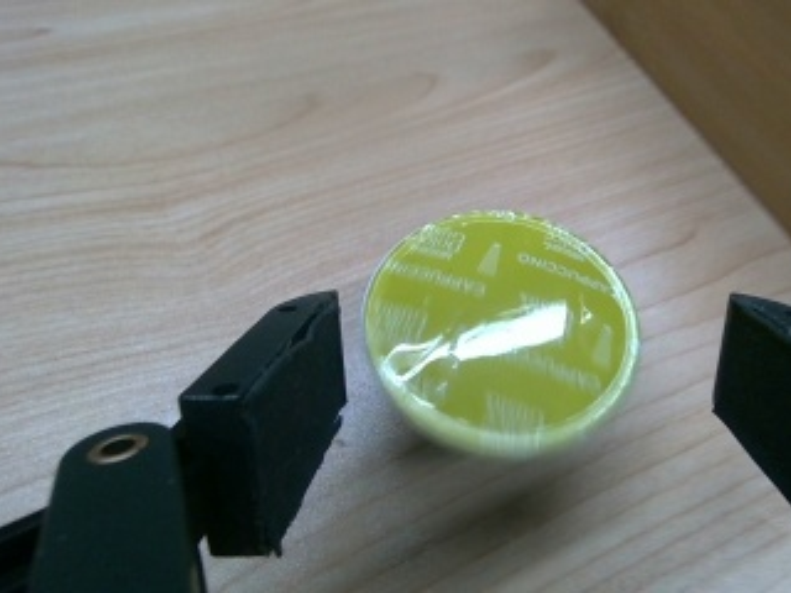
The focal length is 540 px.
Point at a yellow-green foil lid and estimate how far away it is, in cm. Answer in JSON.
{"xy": [500, 319], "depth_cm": 10.0}
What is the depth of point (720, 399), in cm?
9.5
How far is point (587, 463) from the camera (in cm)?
12.7
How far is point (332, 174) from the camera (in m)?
0.163
